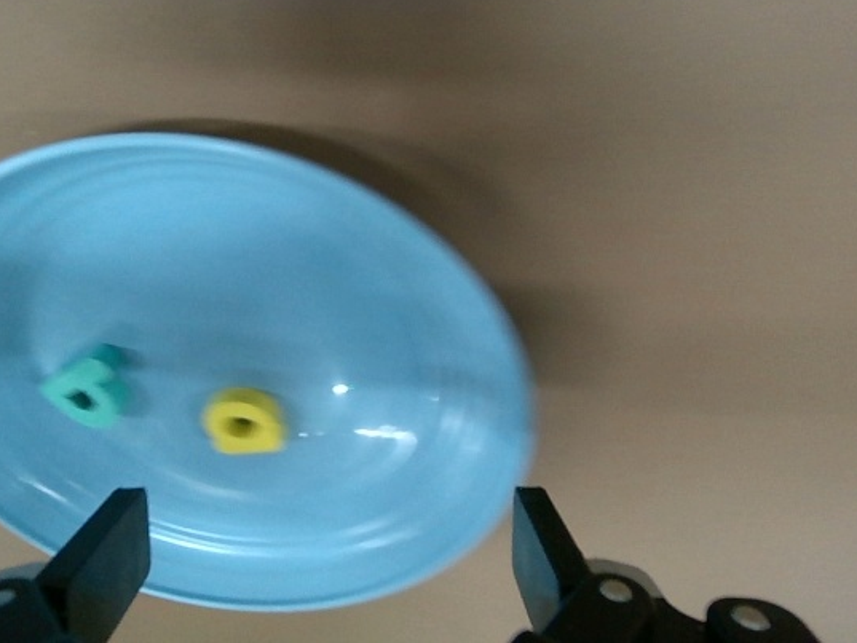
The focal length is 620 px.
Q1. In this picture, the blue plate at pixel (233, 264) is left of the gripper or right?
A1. left

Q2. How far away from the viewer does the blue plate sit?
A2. ~18 cm

